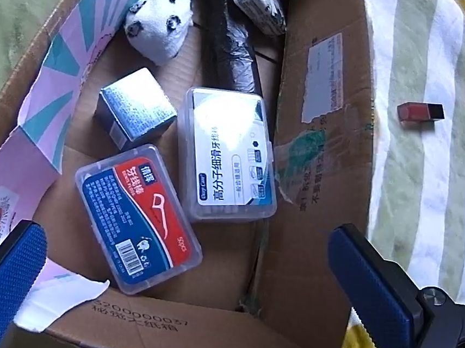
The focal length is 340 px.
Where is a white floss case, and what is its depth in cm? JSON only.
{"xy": [227, 153], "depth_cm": 20.9}
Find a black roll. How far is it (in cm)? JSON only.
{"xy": [227, 26], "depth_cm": 25.7}
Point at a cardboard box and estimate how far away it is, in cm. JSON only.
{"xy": [324, 102], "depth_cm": 20.9}
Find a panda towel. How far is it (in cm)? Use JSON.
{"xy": [159, 20], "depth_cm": 21.9}
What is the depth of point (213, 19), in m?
0.263
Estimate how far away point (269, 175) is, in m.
0.214
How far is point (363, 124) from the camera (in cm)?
17.4
